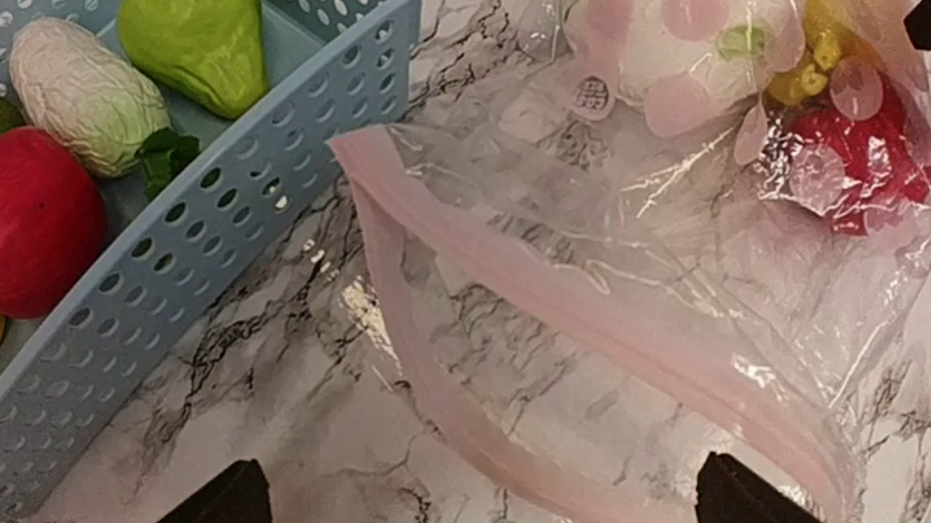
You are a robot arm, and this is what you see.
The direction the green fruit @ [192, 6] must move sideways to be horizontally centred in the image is right.
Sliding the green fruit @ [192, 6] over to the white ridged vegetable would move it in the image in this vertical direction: down.
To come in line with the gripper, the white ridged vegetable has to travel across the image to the right.
